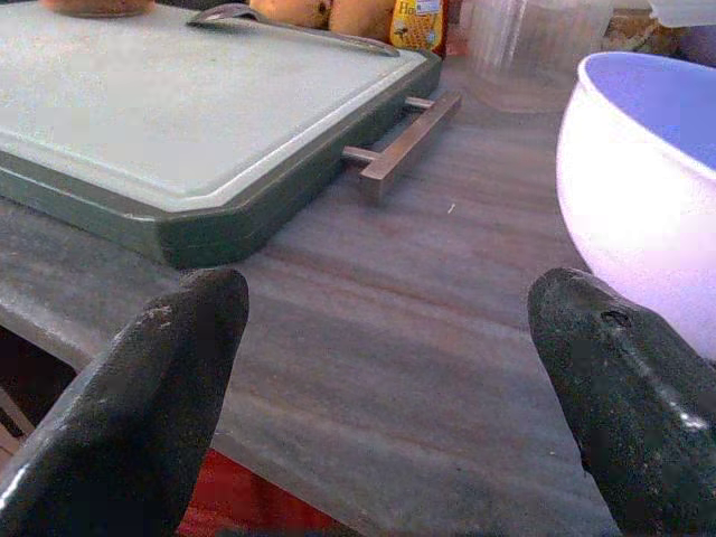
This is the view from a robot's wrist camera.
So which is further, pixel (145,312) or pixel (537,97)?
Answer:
pixel (537,97)
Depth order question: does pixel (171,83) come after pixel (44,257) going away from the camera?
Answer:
yes
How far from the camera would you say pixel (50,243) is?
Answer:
17.6cm
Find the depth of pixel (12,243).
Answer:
17.5cm
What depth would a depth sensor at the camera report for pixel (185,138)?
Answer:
20.9cm
